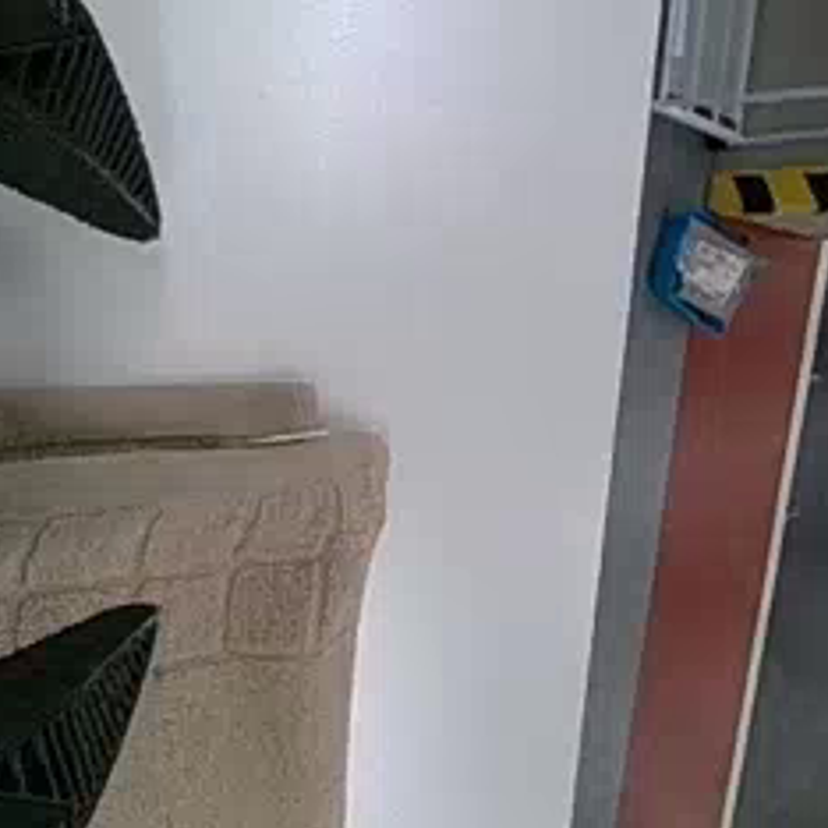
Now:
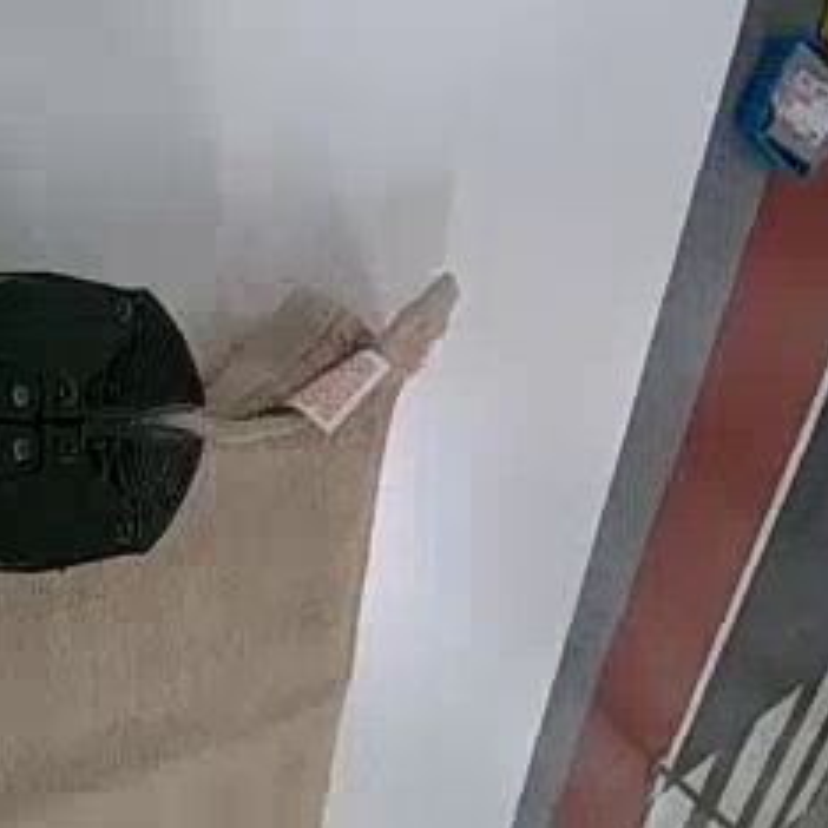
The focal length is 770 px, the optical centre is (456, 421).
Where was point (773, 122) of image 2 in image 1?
[682, 287]
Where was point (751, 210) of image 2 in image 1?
[677, 366]
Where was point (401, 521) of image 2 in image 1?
[374, 763]
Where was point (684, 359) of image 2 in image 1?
[640, 513]
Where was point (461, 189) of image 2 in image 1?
[398, 421]
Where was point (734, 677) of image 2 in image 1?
out of view
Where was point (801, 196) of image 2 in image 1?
[720, 347]
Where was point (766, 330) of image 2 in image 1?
[712, 475]
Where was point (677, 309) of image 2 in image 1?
[624, 467]
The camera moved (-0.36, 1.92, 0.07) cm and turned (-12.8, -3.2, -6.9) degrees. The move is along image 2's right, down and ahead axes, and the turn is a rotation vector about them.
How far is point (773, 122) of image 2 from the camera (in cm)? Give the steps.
In image 1: (682, 287)
Lens distortion: small
With the camera's turn undone = (682, 287) rotated by (12.8, 3.2, 6.9) degrees = (773, 129)
Shift in y = 129 - 122 = 7 px, too small to triangulate
Depth ~ 171.0 cm
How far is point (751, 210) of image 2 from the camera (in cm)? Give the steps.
In image 1: (677, 366)
Lens distortion: small
With the camera's turn undone = (677, 366) rotated by (12.8, 3.2, 6.9) degrees = (750, 217)
Shift in y = 217 - 210 = 7 px, too small to triangulate
Depth ~ 195.8 cm
